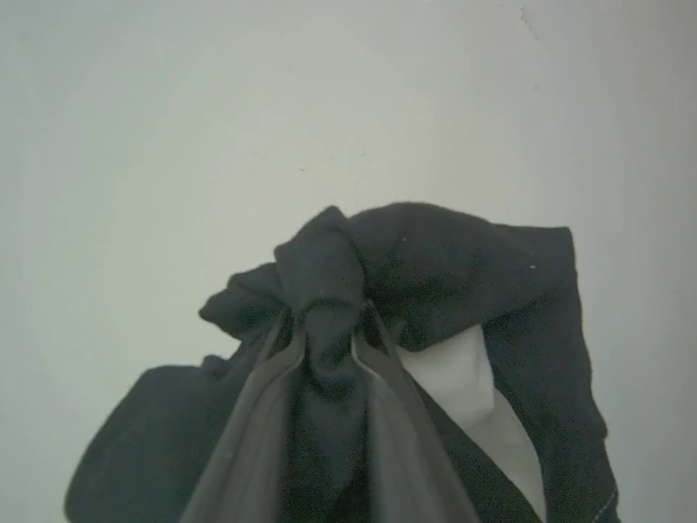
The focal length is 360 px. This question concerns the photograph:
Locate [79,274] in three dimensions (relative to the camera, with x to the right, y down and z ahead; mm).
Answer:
(-271, 13, 351)

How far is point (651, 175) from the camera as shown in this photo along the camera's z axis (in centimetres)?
37.8

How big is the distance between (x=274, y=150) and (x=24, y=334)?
1.031ft

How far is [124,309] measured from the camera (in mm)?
355

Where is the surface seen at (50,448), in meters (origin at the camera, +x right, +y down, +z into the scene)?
(-0.301, 0.190, 0.349)

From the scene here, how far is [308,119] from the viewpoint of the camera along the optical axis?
14.66 inches

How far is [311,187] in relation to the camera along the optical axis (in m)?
0.376

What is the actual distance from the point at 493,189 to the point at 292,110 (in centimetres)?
22.9

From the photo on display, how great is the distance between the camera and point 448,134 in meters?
0.380

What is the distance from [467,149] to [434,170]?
41 mm

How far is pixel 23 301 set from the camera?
34.7 centimetres

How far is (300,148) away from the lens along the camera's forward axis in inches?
14.69

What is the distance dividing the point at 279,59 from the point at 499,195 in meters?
0.272

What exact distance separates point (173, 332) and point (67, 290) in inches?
4.49

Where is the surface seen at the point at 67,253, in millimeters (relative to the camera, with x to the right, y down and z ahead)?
(-283, -7, 350)

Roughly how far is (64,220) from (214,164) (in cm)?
16.0

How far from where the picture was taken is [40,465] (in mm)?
348

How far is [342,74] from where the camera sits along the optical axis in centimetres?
37.2
